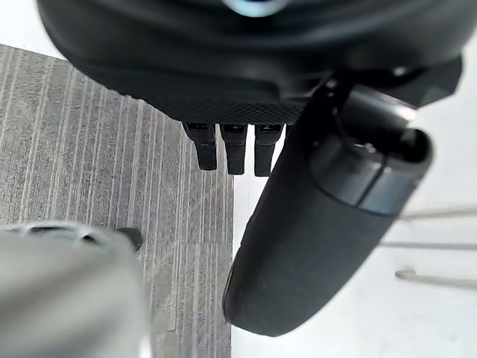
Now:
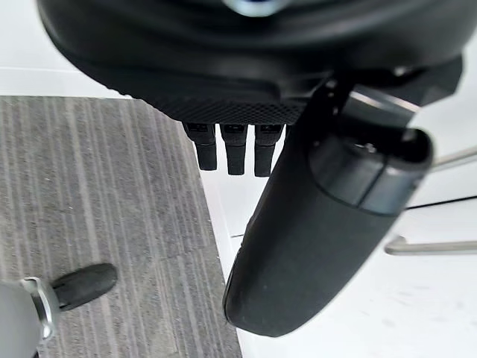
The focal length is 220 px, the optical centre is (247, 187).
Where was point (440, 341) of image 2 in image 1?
out of view
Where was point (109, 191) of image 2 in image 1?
[155, 170]
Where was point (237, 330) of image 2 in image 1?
[232, 327]
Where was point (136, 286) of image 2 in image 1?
[156, 259]
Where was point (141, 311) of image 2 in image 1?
[153, 283]
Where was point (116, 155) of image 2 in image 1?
[168, 141]
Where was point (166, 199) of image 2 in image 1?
[199, 190]
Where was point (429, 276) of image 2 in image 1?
[432, 307]
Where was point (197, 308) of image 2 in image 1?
[202, 296]
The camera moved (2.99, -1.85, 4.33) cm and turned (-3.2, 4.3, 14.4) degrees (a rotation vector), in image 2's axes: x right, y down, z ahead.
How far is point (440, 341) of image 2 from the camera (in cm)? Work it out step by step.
Match in image 1: out of view, so can't triangulate
Depth by eye ≈ 18.8 cm
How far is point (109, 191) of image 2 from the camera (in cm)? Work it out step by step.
Match in image 1: (155, 170)
Lens distortion: small
With the camera's turn undone = (155, 170) rotated by (3.2, -4.3, -14.4) degrees = (132, 183)
Disparity in x = 132 - 109 = 23 px
Pixels from centre = 132 - 247 = -115 px
Depth = (focal length · move right - pixels from centre · move ahead) / disparity = (220 · 2.99 - (-115) · 4.33) / 23 = (657.8 - (-497.95)) / 23 = 1155.75 / 23 = 50.2 cm
